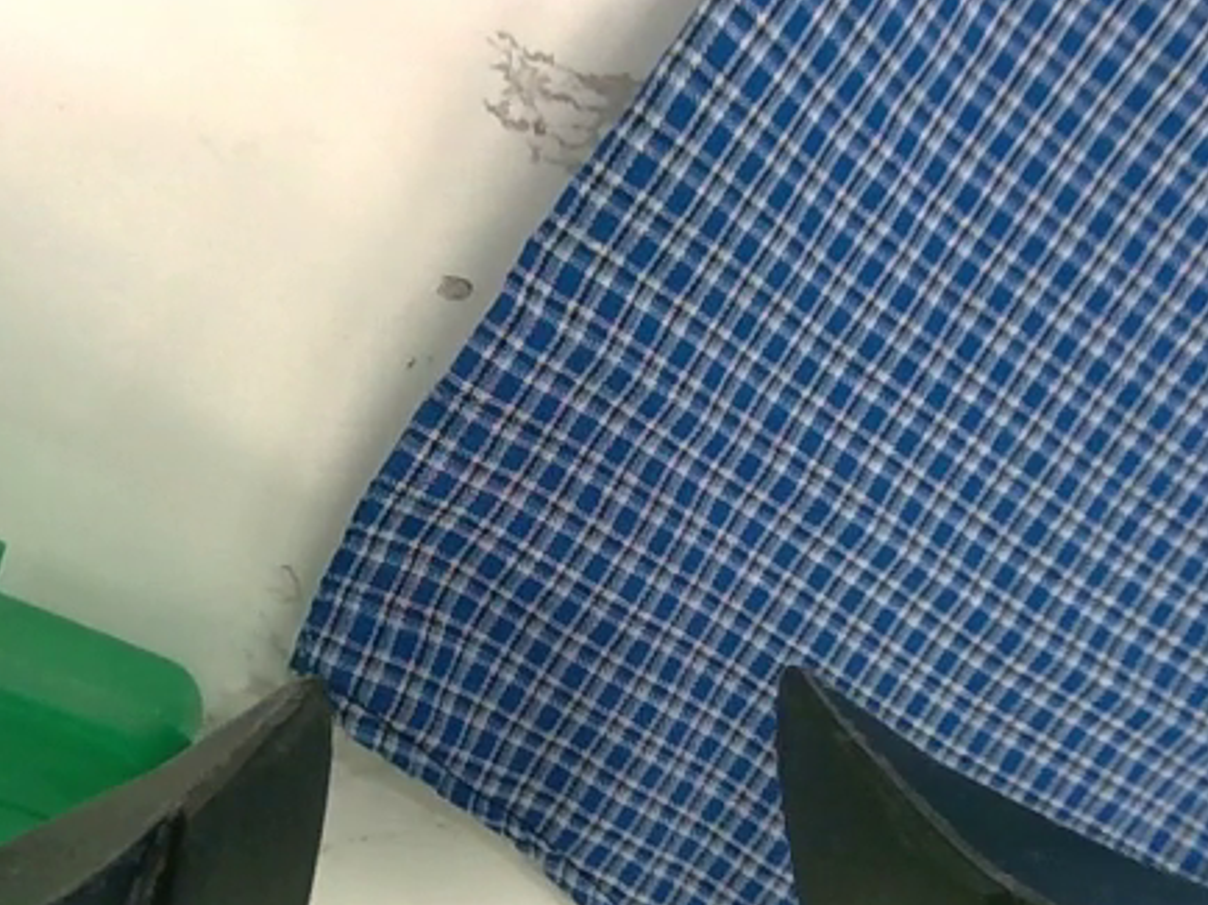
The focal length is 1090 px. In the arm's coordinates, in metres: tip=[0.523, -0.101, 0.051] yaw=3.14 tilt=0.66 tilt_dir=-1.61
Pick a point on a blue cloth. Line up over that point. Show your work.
Blue cloth: at (964, 355)
Where the gripper would land: (545, 634)
Gap right in the image ≈ 0.069 m
Gap up in the image ≈ 0.045 m
Image right, in the arm's axes = (cos(yaw), sin(yaw)) = (cos(3.14), sin(3.14)) = (-1.000, 0.002)
Image up, in the arm's axes = (-sin(yaw), cos(yaw)) = (-0.002, -1.000)
Move = gap right × image right + gap up × image up = 0.069 × (-1.000, 0.002) + 0.045 × (-0.002, -1.000) = (-0.069, -0.045) m
New position = tip + move = (0.523, -0.101) + (-0.069, -0.045) = (0.454, -0.146) m
Distance to move = √((-0.069)² + (-0.045)²) = 0.082 m
Lined up to begin with (within 0.02 m)? 0.082 ≥ 0.02, so no
